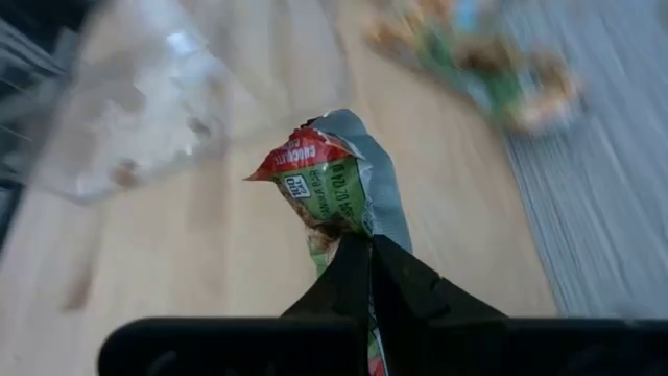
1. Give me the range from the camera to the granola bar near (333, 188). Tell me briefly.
9.8 centimeters from the camera.
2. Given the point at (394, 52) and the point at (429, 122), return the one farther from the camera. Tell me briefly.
The point at (394, 52), by depth.
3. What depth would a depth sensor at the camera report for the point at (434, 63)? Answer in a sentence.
I'd say 20.1 centimeters.
